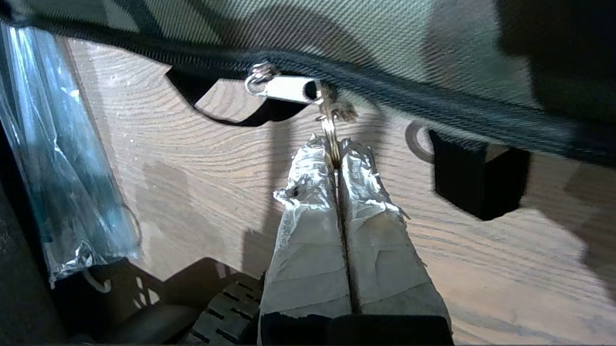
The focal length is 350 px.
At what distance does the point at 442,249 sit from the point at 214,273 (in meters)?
0.33

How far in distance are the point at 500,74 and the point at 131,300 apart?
761 mm

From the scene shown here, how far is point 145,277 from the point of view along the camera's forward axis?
0.61 m

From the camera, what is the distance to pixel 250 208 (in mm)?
397

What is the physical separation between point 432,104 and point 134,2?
12.0 centimetres

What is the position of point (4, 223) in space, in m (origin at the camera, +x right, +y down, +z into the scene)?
(-0.463, 0.077, 0.519)

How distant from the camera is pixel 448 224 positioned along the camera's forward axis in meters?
0.28

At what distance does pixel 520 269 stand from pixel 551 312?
1.65 inches

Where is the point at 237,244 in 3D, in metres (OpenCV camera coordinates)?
(-0.090, 0.090, 0.438)

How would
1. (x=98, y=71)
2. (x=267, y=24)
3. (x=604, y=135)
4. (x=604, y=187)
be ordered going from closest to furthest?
(x=604, y=135)
(x=267, y=24)
(x=604, y=187)
(x=98, y=71)

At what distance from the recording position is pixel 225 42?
12.3cm

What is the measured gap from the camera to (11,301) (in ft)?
1.80

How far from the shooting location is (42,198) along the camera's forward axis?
0.50m

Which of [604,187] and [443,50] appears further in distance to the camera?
[604,187]

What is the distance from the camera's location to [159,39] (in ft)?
0.45

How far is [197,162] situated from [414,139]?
0.847ft

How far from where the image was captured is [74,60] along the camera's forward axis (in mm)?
460

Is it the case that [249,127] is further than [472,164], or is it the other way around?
[249,127]

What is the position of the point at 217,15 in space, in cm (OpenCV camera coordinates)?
(-3.1, -5.4, 11.8)

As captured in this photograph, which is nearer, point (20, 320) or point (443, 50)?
point (443, 50)

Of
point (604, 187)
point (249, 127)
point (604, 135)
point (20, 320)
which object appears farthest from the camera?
point (20, 320)

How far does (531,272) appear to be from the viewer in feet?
0.87

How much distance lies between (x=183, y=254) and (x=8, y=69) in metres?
0.34
